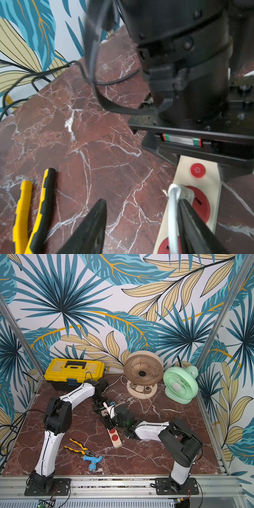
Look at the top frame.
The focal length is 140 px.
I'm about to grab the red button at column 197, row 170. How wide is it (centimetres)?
1.6 cm
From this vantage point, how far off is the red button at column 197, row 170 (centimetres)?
15.8 cm
